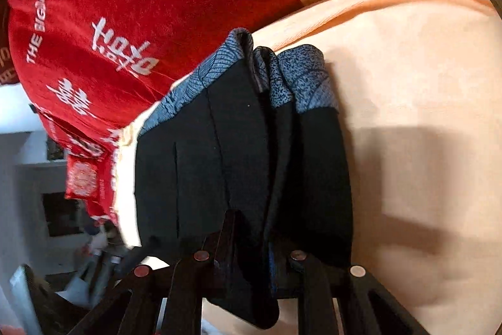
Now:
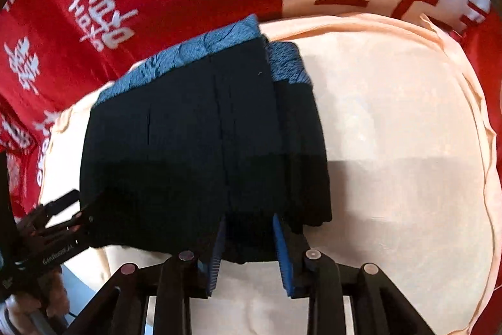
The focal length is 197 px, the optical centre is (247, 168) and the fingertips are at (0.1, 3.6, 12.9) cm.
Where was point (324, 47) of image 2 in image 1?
[360, 35]
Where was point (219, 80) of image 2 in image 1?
[216, 115]
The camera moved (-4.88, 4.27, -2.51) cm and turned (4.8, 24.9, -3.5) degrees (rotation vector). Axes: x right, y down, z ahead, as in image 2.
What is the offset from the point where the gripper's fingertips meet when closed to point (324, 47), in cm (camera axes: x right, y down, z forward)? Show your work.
Same point in image 1: (360, 35)
Lens distortion: too large to triangulate
Depth ≈ 18.6 cm
Right of the camera ≈ 9.0 cm
Down from the camera ≈ -14.1 cm
From the fingertips = (right, down, depth) − fingertips = (9.0, -14.1, 18.6) − (0.1, 3.6, 12.9) = (8.9, -17.7, 5.7) cm
Would closing now pinch that exact spot? no
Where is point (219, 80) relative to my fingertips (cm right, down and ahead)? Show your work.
Same point in image 1: (216, 115)
Lens distortion: small
Without the rotation = (216, 115) rotated by (-4.8, -24.9, 3.5) degrees = (121, 120)
Parallax in x = 121 − 219 = -98 px
Pixels from centre = 121 − 247 = -126 px
Depth = (focal length × move right − pixels from centre × move ahead) ÷ parallax = (197 × (-4.88) − (-126) × (-2.51)) ÷ (-98) = (-961.36 − 316.26) ÷ (-98) = -1277.62 ÷ (-98) = 13.0 cm
Right of the camera ≈ -2.0 cm
Down from the camera ≈ -6.3 cm
From the fingertips = (right, down, depth) − fingertips = (-2.0, -6.3, 13.0) − (0.1, 3.6, 12.9) = (-2.1, -9.9, 0.1) cm
Would closing now pinch that exact spot? no
